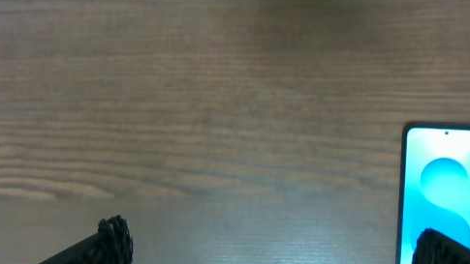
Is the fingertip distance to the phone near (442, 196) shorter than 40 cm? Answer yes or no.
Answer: Yes
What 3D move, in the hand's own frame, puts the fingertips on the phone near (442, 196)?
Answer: Right by 15.8 cm; down by 10.4 cm; forward by 16.5 cm
